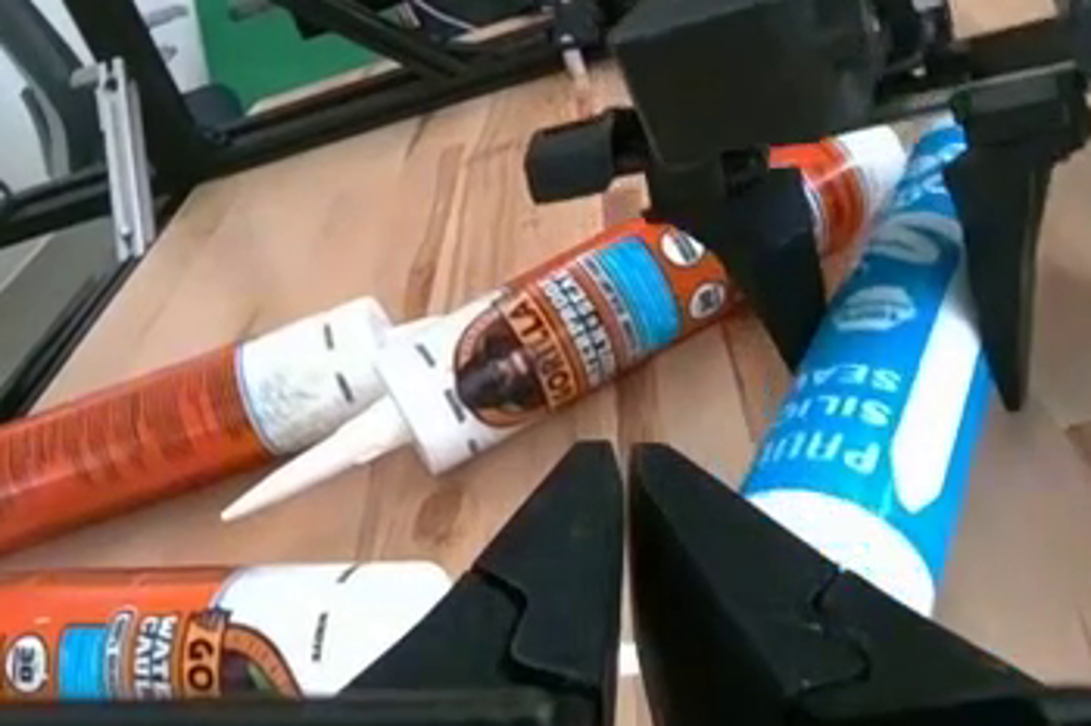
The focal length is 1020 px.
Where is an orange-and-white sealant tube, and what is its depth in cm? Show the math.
Position in the image: (225, 412)
Opposite edges: (113, 389), (152, 500)
Span in pixels = √((152 - 113)² + (500 - 389)²) = 118 px
Real span ≈ 4.9 cm
Depth = focal length × real span / span in pixels = 1020 × 4.9 / 118 = 42.4 cm
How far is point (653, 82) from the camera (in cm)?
22.4
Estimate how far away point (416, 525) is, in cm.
36.9
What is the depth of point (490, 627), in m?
0.07
